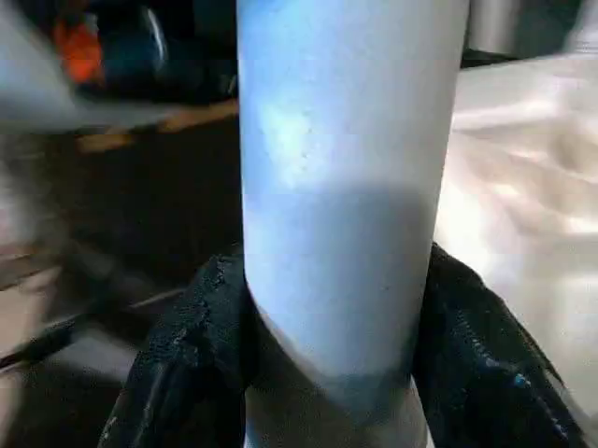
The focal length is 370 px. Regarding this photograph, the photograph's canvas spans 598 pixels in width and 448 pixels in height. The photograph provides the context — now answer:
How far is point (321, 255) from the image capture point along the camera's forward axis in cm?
6.6

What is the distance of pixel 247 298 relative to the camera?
79mm

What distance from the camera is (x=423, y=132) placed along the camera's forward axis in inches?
2.46

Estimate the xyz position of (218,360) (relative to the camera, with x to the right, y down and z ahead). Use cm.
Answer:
(-1.5, 2.4, 6.7)

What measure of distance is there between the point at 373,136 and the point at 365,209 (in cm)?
1.2

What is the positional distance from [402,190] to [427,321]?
0.033m

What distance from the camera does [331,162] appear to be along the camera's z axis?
0.061m

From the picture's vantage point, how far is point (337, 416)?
3.07 inches

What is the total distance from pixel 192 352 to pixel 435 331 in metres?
0.049

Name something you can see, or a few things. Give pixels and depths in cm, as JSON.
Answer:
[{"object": "leg", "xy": [347, 186], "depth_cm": 6.2}]

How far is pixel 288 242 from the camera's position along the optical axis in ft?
0.222

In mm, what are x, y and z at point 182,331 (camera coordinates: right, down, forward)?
(-21, 19, 67)

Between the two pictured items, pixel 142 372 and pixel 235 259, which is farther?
pixel 235 259

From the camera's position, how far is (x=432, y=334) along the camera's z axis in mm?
78

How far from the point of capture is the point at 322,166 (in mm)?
61

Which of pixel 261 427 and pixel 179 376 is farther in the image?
pixel 261 427
